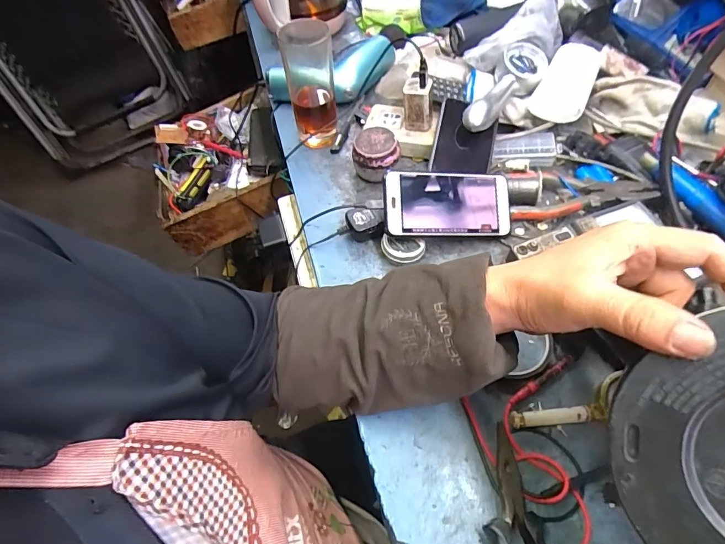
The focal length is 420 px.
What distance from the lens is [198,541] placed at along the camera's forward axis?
21.1 centimetres

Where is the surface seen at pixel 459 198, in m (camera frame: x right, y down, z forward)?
(0.115, -0.087, 0.493)

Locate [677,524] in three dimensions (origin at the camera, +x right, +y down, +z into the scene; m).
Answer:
(0.159, 0.127, 0.210)

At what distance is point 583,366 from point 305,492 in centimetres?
29.9

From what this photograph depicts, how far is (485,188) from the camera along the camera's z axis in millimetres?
503

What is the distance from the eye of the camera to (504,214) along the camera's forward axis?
508 mm

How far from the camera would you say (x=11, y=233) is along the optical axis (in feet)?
0.714

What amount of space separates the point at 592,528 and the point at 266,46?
2.820 ft

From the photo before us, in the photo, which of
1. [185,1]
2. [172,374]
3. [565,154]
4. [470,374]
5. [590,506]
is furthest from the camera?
[185,1]

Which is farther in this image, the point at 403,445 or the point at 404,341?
the point at 403,445

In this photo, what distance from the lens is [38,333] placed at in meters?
0.208

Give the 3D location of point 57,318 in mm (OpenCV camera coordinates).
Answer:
(-160, 24, 218)

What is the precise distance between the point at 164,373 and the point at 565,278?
25.4cm

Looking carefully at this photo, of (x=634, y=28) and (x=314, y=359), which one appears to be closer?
(x=314, y=359)

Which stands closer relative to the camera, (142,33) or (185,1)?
(185,1)

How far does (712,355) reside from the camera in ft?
0.671

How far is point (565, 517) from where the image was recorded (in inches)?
13.48

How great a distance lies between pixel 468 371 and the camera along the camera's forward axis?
1.017 feet

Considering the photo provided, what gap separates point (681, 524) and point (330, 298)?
263mm

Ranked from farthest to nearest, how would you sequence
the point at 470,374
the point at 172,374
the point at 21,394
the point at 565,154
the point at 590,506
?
the point at 565,154
the point at 590,506
the point at 470,374
the point at 172,374
the point at 21,394

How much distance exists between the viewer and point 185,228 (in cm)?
73.7

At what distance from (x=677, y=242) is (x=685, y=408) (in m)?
0.100

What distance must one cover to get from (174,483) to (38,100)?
1.957m
